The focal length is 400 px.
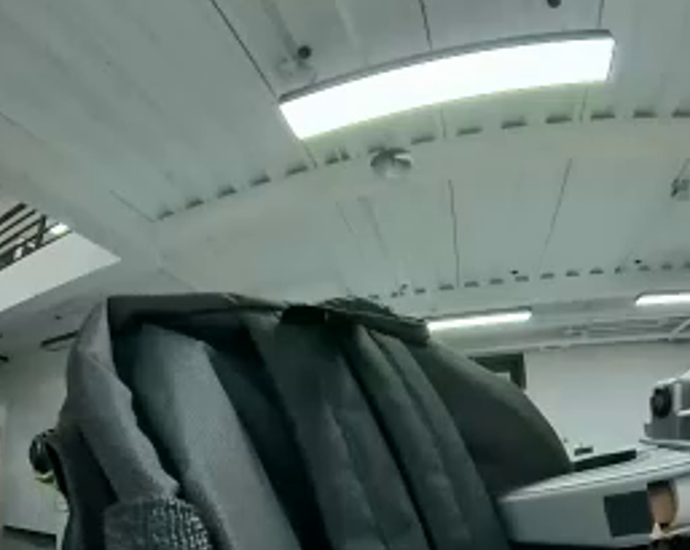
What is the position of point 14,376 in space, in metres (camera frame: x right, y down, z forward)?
(-4.378, 1.063, 4.280)

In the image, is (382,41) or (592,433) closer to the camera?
(382,41)

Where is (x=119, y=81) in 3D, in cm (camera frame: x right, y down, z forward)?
(-98.1, -94.7, 174.1)

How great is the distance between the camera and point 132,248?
99.44 inches

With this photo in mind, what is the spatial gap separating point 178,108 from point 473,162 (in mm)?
1510

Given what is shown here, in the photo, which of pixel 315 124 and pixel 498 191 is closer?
pixel 315 124

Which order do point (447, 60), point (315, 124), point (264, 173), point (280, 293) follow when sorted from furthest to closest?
point (280, 293)
point (264, 173)
point (315, 124)
point (447, 60)

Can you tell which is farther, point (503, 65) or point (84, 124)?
point (84, 124)

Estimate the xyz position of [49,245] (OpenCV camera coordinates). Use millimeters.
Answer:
(-2426, -397, 3001)

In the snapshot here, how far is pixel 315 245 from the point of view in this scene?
10.595 ft

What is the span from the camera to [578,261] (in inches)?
139.53

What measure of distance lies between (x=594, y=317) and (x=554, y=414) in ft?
4.469

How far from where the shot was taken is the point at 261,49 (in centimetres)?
173.0

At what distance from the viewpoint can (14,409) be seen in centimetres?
408.7

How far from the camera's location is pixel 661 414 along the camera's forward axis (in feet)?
0.620

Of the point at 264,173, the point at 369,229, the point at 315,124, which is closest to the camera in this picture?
the point at 315,124

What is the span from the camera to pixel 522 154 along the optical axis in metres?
2.186

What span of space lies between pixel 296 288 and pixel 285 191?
1433 millimetres

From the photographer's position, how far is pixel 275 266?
11.370 feet

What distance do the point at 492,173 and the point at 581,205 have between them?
2.585ft

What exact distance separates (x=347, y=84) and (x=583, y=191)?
1957 mm

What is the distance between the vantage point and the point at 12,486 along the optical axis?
3.652 m

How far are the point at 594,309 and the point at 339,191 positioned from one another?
3441 mm
